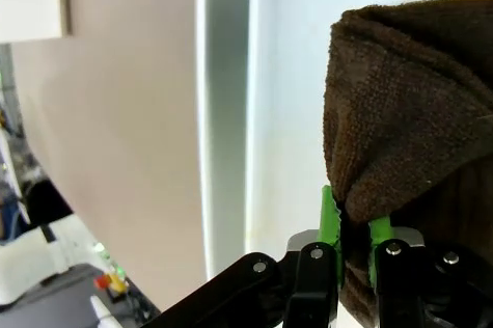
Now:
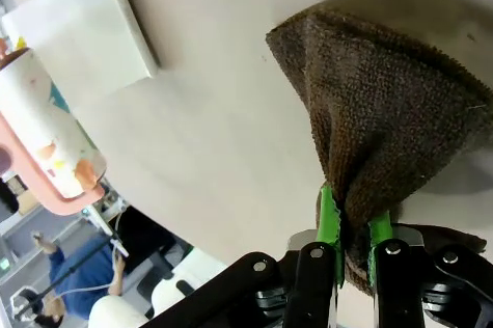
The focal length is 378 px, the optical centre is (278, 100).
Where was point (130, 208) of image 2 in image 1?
[46, 180]
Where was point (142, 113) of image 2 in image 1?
[54, 69]
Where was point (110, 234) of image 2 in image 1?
[19, 196]
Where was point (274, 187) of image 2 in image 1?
[110, 143]
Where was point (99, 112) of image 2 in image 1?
[31, 63]
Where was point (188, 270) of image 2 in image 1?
[60, 228]
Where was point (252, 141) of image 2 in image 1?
[103, 102]
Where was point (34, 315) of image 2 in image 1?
out of view
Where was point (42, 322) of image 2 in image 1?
out of view
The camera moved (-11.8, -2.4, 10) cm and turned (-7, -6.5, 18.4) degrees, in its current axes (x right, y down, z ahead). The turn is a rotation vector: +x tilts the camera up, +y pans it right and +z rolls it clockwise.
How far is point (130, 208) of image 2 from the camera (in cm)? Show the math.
Match in image 1: (46, 180)
Lens distortion: too large to triangulate
Depth ~ 218.1 cm
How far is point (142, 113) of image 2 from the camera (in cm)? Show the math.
Match in image 1: (54, 69)
Lens distortion: too large to triangulate
Depth ~ 40.1 cm
